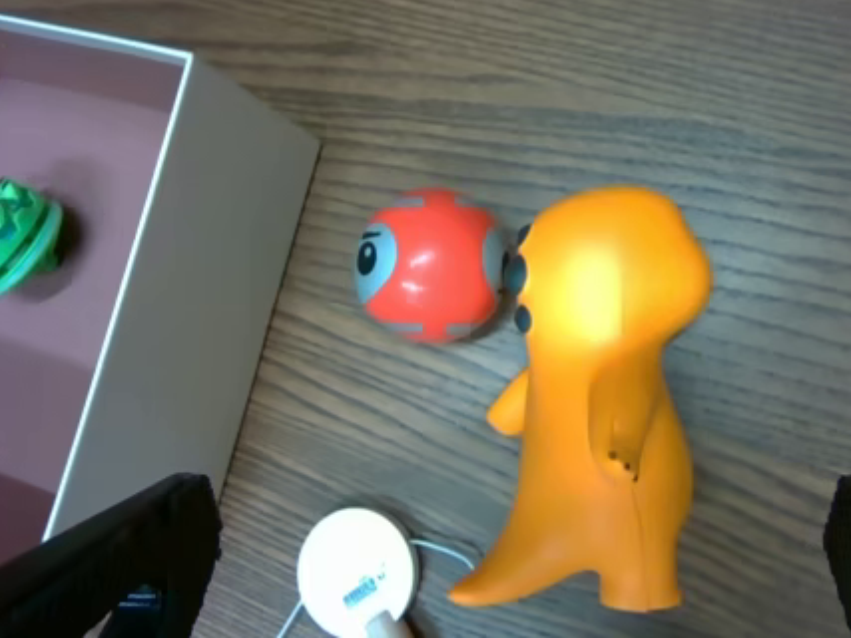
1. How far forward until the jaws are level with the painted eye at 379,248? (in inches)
5.5
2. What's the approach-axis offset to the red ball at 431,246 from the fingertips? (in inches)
5.4
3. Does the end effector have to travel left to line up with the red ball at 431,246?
yes
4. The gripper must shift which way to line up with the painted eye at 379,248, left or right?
left
